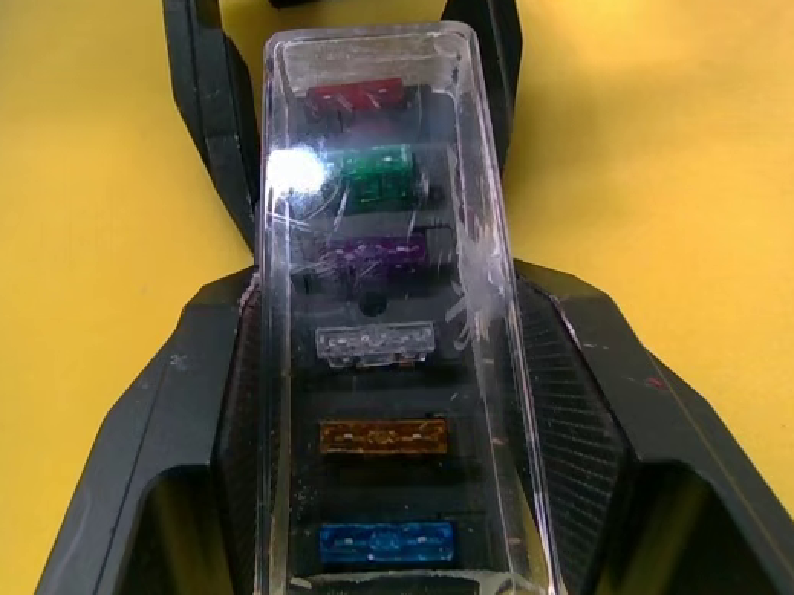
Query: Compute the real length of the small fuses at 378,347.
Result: about 0.7 inches
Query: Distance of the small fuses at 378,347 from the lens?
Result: about 3.4 inches
